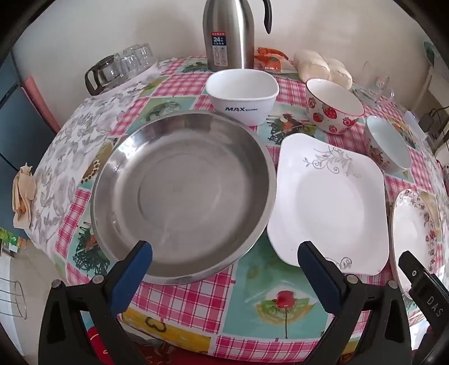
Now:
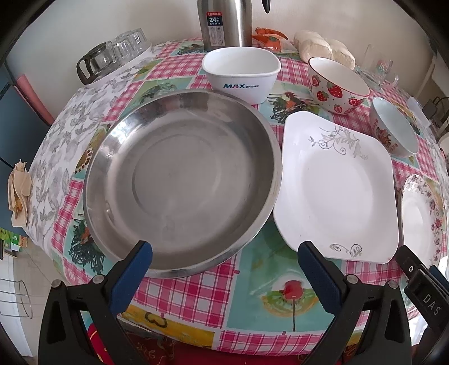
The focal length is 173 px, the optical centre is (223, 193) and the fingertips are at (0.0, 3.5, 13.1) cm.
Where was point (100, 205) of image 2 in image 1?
[106, 215]
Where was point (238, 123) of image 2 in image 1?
[237, 145]
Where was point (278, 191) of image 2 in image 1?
[272, 208]
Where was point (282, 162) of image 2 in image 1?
[276, 181]
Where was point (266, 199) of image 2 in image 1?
[262, 215]
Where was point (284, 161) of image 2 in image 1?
[279, 180]
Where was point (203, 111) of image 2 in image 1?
[206, 132]
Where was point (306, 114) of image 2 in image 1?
[301, 137]
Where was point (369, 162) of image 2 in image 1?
[361, 180]
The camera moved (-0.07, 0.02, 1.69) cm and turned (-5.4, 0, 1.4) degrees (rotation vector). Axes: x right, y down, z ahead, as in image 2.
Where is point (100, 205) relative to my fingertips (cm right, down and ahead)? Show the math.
In image 1: (106, 215)
Lens distortion: too large to triangulate
Depth ≈ 17.2 cm
Right of the camera ≈ -15.2 cm
Down from the camera ≈ 1.5 cm
From the fingertips = (right, down, depth) - fingertips = (-15.2, 1.5, 17.2) - (0.0, 3.5, 13.1) = (-15.2, -2.0, 4.1) cm
Would the fingertips close on that exact spot? no
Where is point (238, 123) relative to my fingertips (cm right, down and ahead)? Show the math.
In image 1: (237, 145)
Lens distortion: small
Corrected for the turn = (237, 145) rotated by (5.4, 0, -1.4) degrees = (236, 127)
Shift in y = 127 - 123 = 4 px, too small to triangulate
Depth ≈ 20.3 cm
Right of the camera ≈ 1.8 cm
Down from the camera ≈ -8.7 cm
From the fingertips = (right, down, depth) - fingertips = (1.8, -8.7, 20.3) - (0.0, 3.5, 13.1) = (1.8, -12.2, 7.2) cm
Would the fingertips close on that exact spot? no
